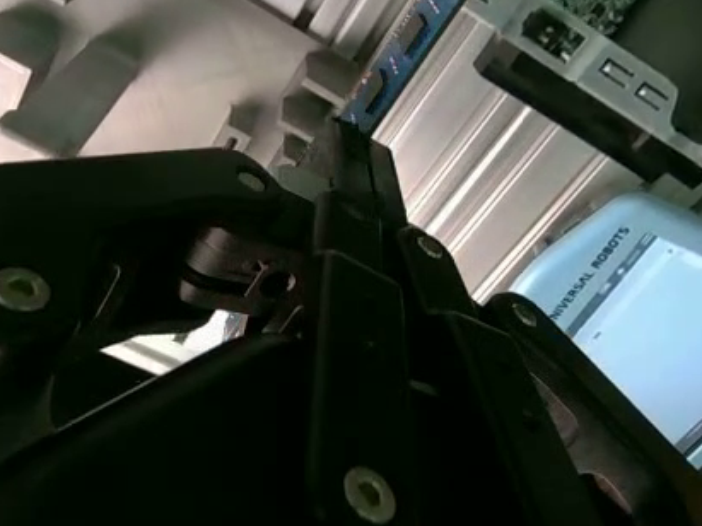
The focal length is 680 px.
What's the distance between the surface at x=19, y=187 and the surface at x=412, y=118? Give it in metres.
0.336
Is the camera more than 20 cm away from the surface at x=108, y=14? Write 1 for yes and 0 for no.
1
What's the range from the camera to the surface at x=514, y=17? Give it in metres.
0.203
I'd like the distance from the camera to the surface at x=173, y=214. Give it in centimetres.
9.8
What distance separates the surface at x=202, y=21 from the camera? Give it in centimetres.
35.8
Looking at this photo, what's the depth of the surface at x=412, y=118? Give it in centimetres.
40.2
